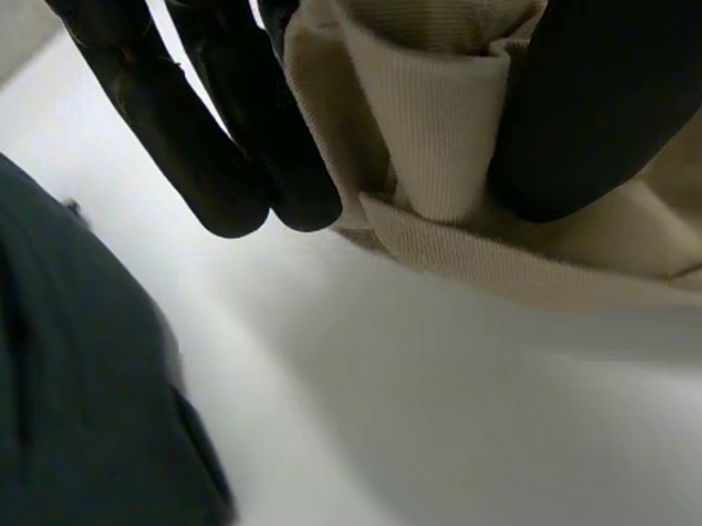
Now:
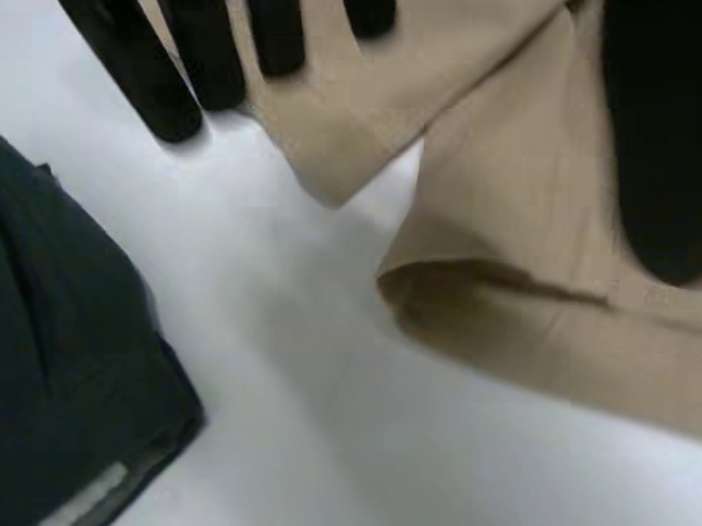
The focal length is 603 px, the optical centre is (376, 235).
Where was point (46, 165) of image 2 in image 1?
[74, 203]
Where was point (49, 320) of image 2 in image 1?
[37, 375]
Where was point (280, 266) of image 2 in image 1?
[335, 296]
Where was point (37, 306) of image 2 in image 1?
[25, 357]
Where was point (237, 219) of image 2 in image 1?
[282, 241]
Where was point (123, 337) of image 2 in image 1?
[127, 395]
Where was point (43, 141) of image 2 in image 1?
[81, 180]
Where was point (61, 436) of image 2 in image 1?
out of view
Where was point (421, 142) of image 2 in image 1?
hidden
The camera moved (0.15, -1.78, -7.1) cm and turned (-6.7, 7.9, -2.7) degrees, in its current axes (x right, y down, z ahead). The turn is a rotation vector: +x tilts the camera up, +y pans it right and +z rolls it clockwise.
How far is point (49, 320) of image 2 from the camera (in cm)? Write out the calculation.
Same point in image 1: (37, 375)
Lens distortion: small
With the camera's turn undone = (37, 375) rotated by (6.7, -7.9, 2.7) degrees = (-79, 293)
Parallax in x = -79 - 49 = -128 px
Pixels from centre = -79 - 376 = -455 px
Depth = (focal length × move right - pixels from centre × move ahead) / parallax = (603 × 0.15 - (-455) × (-7.1)) / (-128) = (90.45 - 3230.5) / (-128) = -3140.05 / (-128) = 24.5 cm
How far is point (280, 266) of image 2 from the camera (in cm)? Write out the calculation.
Same point in image 1: (335, 296)
Lens distortion: small
With the camera's turn undone = (335, 296) rotated by (6.7, -7.9, 2.7) degrees = (249, 222)
Parallax in y = 222 - 266 = -44 px
Pixels from centre = 222 - 235 = -13 px
Depth = (focal length × move down - pixels from centre × move ahead) / parallax = (603 × (-1.78) - (-13) × (-7.1)) / (-44) = (-1073.34 - 92.3) / (-44) = -1165.64 / (-44) = 26.5 cm
